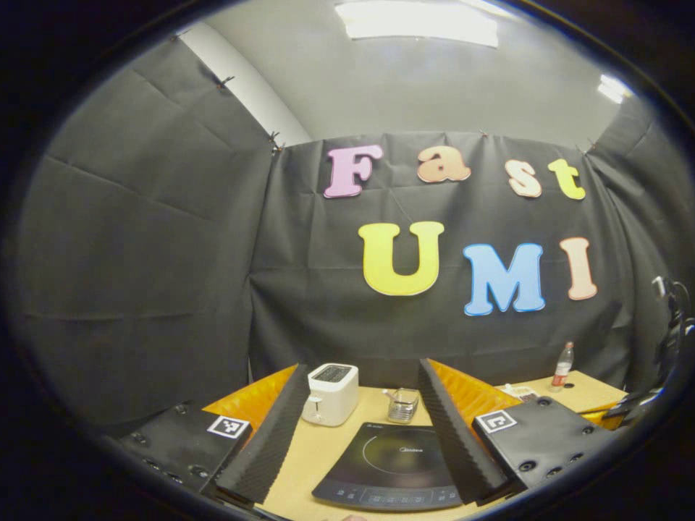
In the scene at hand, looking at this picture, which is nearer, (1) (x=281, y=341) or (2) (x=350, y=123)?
(1) (x=281, y=341)

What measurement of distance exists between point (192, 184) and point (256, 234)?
18.06 inches

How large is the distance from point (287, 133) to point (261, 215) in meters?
1.71

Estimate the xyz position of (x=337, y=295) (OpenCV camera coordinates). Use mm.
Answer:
(-42, 170, 975)

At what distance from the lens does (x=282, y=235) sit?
1.09 metres

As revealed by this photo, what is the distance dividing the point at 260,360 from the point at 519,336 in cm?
118.2

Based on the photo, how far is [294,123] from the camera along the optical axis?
7.538 feet

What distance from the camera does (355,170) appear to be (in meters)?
1.14

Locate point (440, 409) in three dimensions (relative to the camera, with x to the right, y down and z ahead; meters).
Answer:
(0.045, 0.083, 0.085)

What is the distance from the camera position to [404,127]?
7.876 ft

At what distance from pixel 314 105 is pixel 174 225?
2.47 metres

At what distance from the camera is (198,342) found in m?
0.69

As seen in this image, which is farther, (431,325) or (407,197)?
(407,197)

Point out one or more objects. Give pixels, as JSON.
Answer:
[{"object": "cooktop", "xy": [392, 463]}]

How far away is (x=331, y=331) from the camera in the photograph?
3.113 feet

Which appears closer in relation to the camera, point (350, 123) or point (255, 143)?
point (255, 143)

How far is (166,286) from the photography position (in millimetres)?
607

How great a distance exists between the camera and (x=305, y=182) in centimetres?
118.0
